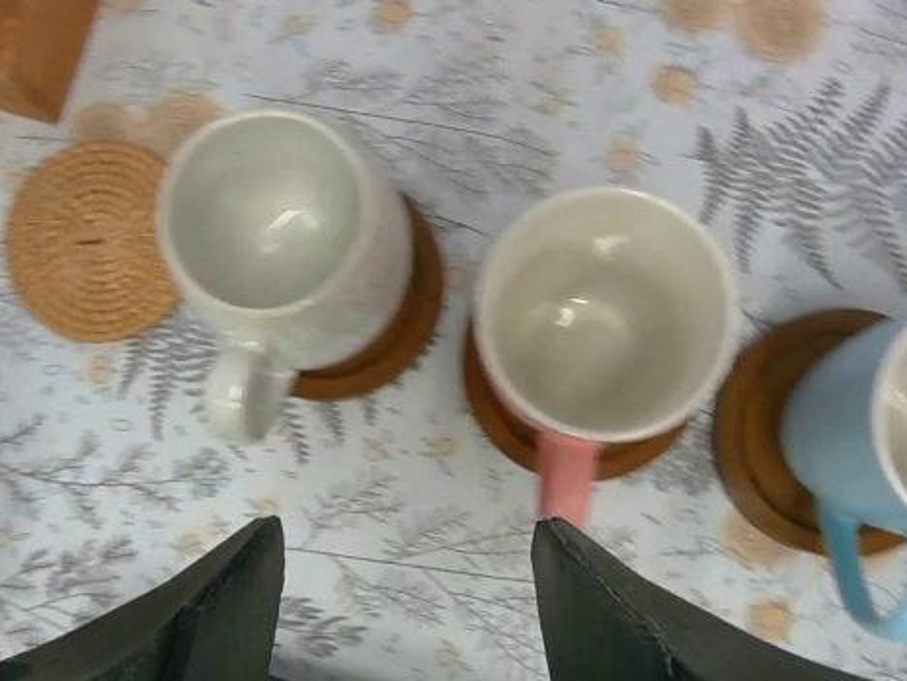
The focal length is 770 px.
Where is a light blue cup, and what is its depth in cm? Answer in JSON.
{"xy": [904, 434], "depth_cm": 32.6}
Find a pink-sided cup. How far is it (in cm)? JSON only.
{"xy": [605, 307], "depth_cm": 33.8}
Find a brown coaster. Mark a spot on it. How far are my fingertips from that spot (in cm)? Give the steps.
Where the fingertips would meet: pixel (407, 537), depth ≈ 14.9 cm
Brown coaster: pixel (88, 276), depth ≈ 36.8 cm
Forward = object depth - fingertip depth = 36.8 - 14.9 = 21.9 cm
Right of the fingertips ≈ -15.5 cm
Down from the fingertips ≈ -9.9 cm
Total distance = √(forward² + right² + down²) = √(21.9² + (-15.5)² + (-9.9)²) = 28.6 cm
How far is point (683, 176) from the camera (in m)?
0.35
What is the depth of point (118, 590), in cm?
36.5
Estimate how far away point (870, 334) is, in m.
0.26
